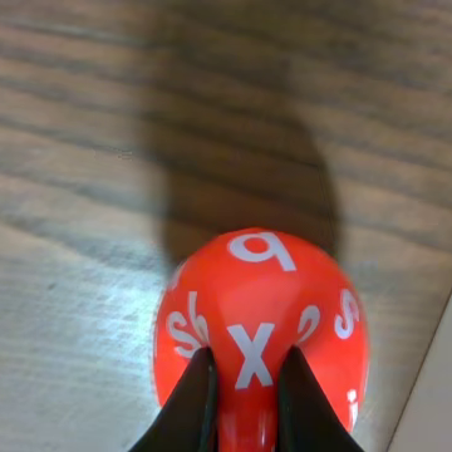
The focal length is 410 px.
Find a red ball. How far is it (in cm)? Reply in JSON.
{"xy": [260, 299], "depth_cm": 8.5}
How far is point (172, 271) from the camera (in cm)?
13.9
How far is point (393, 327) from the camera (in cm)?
14.9
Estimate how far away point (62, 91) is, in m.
0.123
